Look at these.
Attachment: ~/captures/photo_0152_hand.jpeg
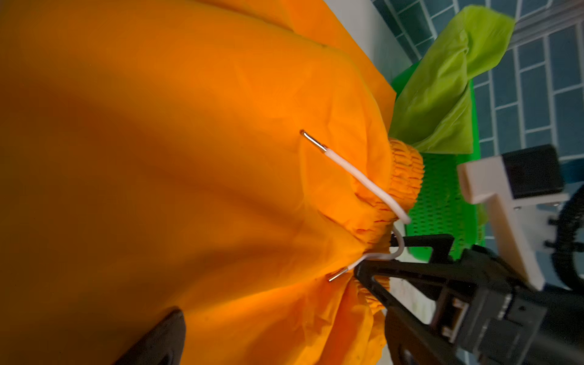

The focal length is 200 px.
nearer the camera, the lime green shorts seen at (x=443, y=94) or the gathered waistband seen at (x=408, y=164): The gathered waistband
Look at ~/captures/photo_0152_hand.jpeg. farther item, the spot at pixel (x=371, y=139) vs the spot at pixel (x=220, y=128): The spot at pixel (x=371, y=139)
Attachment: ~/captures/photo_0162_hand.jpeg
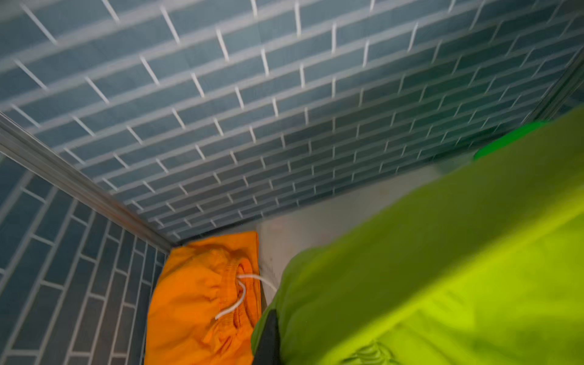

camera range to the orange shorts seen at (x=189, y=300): 0.497 meters
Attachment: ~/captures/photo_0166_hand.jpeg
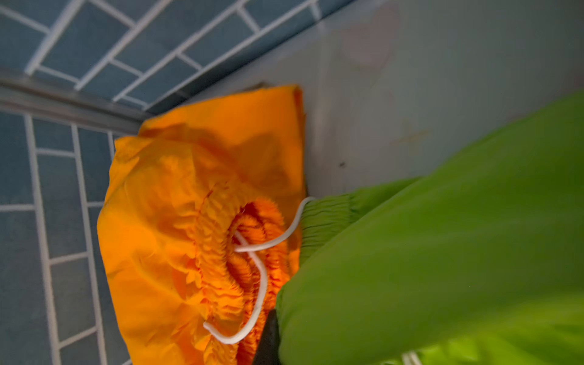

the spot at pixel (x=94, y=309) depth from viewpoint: 0.284 meters
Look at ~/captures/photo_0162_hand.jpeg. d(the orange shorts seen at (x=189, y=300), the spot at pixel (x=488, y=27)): 0.855 meters
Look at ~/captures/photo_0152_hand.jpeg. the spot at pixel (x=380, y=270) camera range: 0.166 meters
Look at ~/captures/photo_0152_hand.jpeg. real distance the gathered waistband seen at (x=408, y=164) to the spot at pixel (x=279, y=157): 0.120 meters
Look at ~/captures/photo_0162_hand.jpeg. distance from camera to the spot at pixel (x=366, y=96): 0.456 meters
